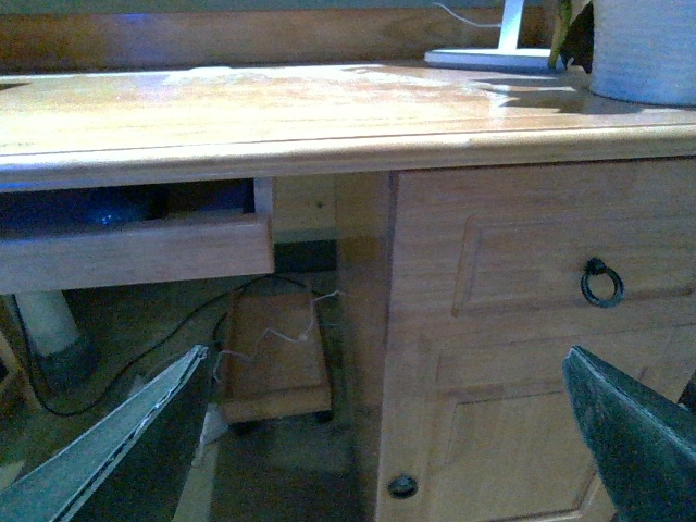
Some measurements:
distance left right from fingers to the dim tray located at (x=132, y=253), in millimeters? left 178 millimeters
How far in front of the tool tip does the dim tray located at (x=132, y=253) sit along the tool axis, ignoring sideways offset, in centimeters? about 22.0 centimeters
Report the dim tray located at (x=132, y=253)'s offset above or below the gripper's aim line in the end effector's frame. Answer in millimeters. down 91 millimeters
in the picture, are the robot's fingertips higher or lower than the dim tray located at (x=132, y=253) lower
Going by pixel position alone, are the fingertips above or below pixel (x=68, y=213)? below
